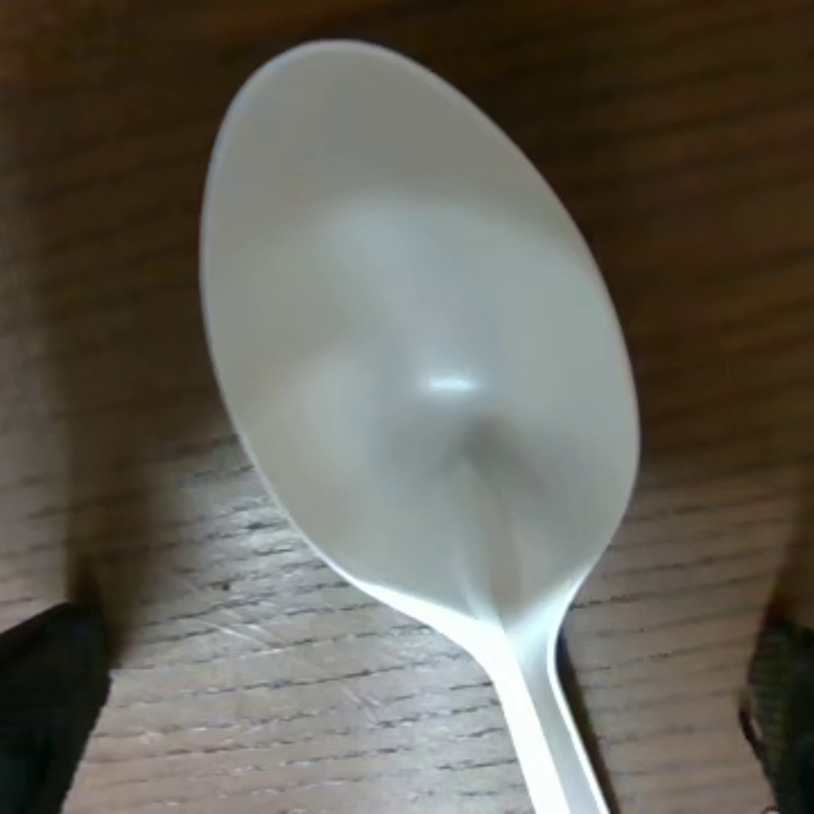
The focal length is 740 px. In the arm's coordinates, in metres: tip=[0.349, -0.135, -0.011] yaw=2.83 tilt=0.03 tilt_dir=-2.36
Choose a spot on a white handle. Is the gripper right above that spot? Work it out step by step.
White handle: at (557, 769)
Spot straight below the gripper: (421, 662)
Gap right in the picture ≈ 0.019 m
Gap up in the picture ≈ -0.015 m
Picture right, in the arm's axes = (cos(yaw), sin(yaw)) = (cos(2.83), sin(2.83)) = (-0.952, 0.307)
Picture up, in the arm's axes = (-sin(yaw), cos(yaw)) = (-0.307, -0.952)
Move = gap right · picture right + gap up · picture up = 0.019 · (-0.952, 0.307) + (-0.015) · (-0.307, -0.952) = (-0.013, 0.020) m
Goal = tip + move = (0.349, -0.135) + (-0.013, 0.020) = (0.336, -0.115) m
Distance to move = √((-0.013)² + 0.020²) = 0.024 m
Lined up (within 0.02 m)? 0.024 ≥ 0.02, so no
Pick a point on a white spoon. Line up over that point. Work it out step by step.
White spoon: at (417, 347)
Spot straight below the gripper: (421, 662)
Gap right in the picture ≈ -0.001 m
Gap up in the picture ≈ 0.044 m
Picture right, in the arm's axes = (cos(yaw), sin(yaw)) = (cos(2.83), sin(2.83)) = (-0.952, 0.307)
Picture up, in the arm's axes = (-sin(yaw), cos(yaw)) = (-0.307, -0.952)
Move = gap right · picture right + gap up · picture up = -0.001 · (-0.952, 0.307) + 0.044 · (-0.307, -0.952) = (-0.013, -0.042) m
Goal = tip + move = (0.349, -0.135) + (-0.013, -0.042) = (0.336, -0.177) m
Distance to move = √((-0.013)² + (-0.042)²) = 0.044 m
Lined up to begin with (within 0.02 m)? 0.044 ≥ 0.02, so no
